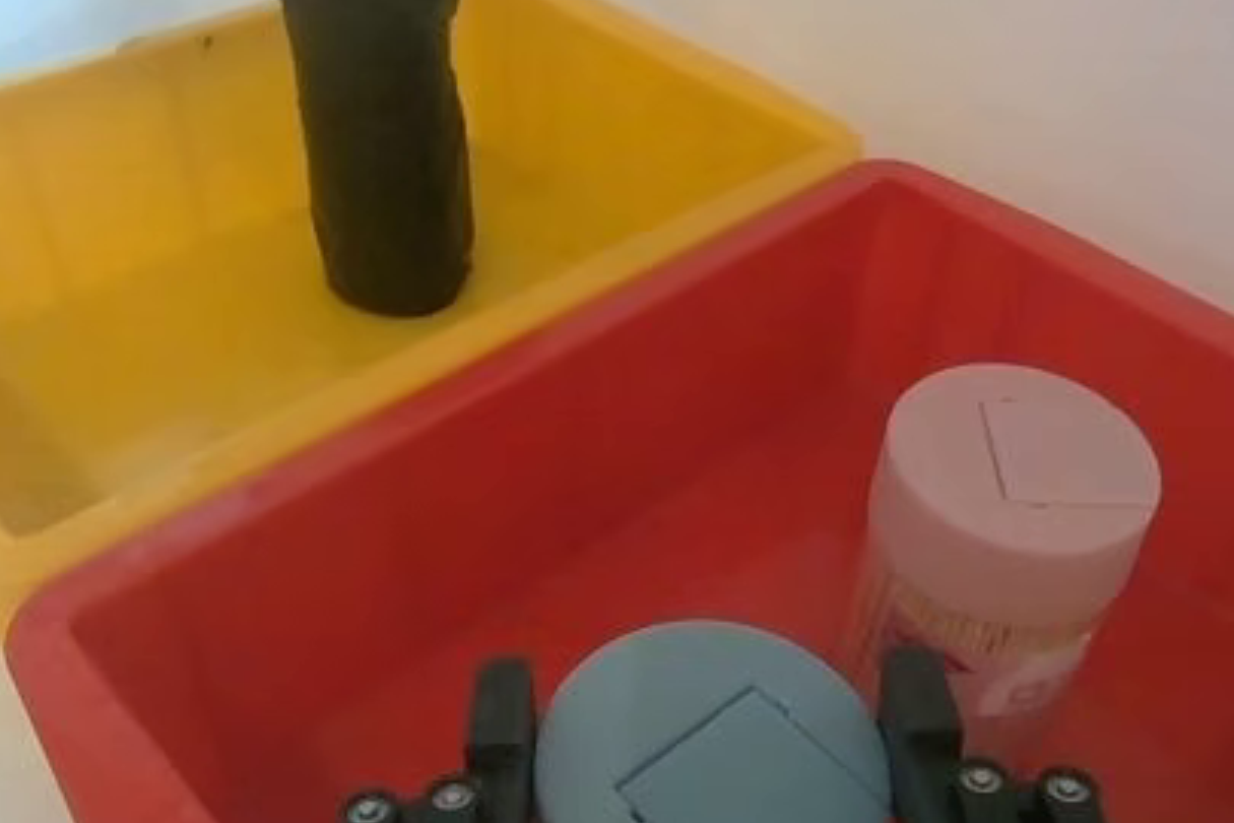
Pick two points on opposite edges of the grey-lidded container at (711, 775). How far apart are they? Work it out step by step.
Real size ≈ 4.6 cm
Opposite edges: (537, 781), (888, 781)
Size in pixels = 888 − 537 = 351 px
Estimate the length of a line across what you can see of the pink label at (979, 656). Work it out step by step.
Real size ≈ 3.8 cm
Opposite edges: (858, 625), (1065, 679)
Size in pixels = √((1065 − 858)² + (679 − 625)²) = 214 px
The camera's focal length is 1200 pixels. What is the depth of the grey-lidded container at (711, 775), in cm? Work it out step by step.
Distance from the camera = focal length × real size ÷ size in pixels = 1200 × 4.6 ÷ 351 = 15.7 cm
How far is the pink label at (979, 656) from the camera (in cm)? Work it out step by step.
Distance from the camera = focal length × real size ÷ size in pixels = 1200 × 3.8 ÷ 214 = 21.3 cm
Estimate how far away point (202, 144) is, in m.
0.370
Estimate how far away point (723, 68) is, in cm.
34.4
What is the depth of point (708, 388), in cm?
29.2
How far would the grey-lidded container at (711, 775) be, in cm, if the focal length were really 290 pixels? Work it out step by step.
Distance from the camera = focal length × real size ÷ size in pixels = 290 × 4.6 ÷ 351 = 3.8 cm
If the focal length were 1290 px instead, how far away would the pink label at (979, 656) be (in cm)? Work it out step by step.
Distance from the camera = focal length × real size ÷ size in pixels = 1290 × 3.8 ÷ 214 = 22.9 cm
